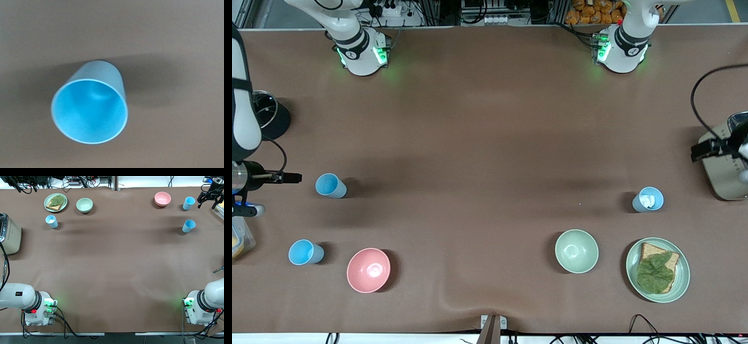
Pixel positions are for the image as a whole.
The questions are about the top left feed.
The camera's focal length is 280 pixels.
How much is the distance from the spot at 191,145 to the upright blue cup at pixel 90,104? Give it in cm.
15.9 cm.
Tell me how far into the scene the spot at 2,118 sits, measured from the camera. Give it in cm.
39.6 cm.
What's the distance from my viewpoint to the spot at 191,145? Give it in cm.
38.8 cm.
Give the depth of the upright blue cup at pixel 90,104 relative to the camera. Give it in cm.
35.3 cm.
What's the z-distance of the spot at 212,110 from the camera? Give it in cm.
36.2 cm.
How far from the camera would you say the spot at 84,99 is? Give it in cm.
35.3 cm.
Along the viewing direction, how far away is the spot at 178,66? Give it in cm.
34.1 cm.
